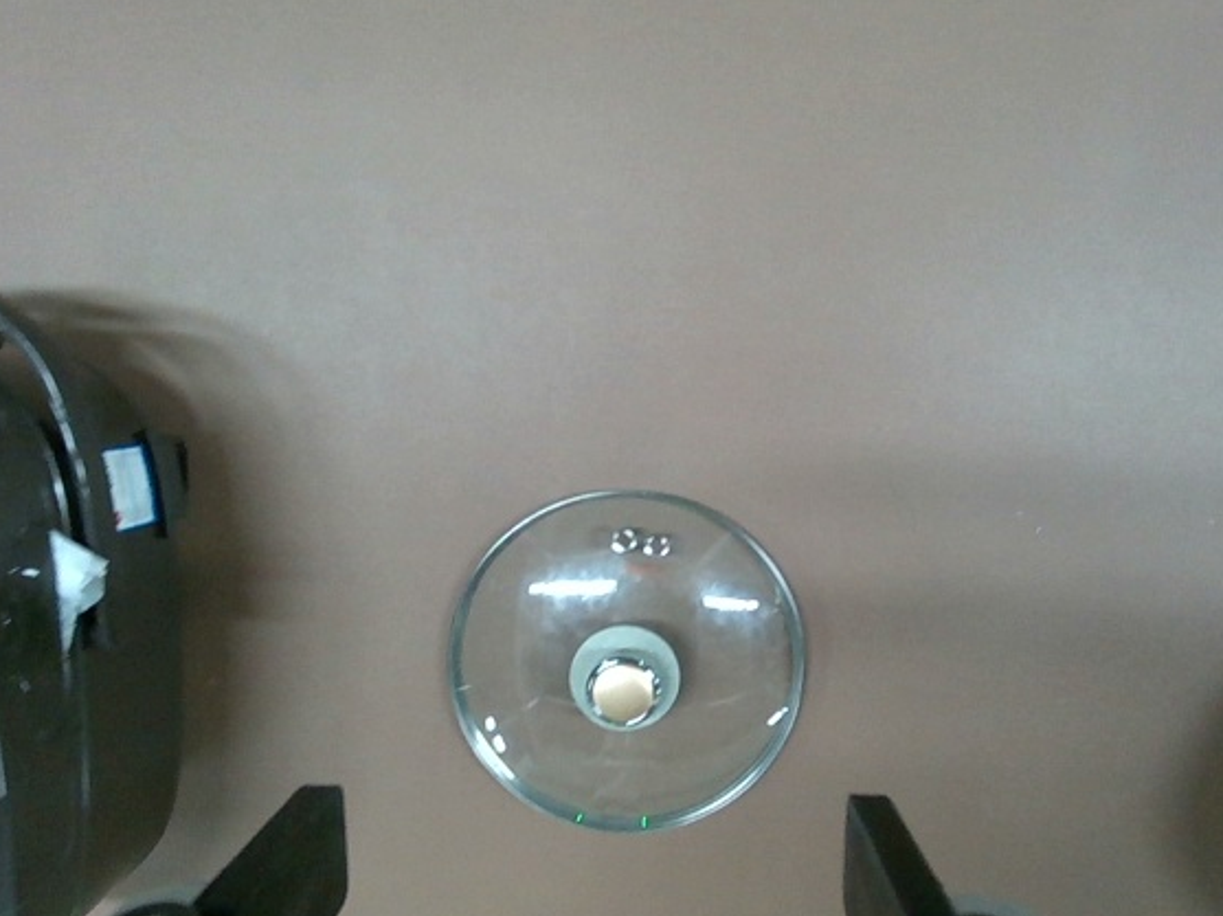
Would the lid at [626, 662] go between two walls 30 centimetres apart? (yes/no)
Yes
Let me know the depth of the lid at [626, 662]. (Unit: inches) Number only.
20.9
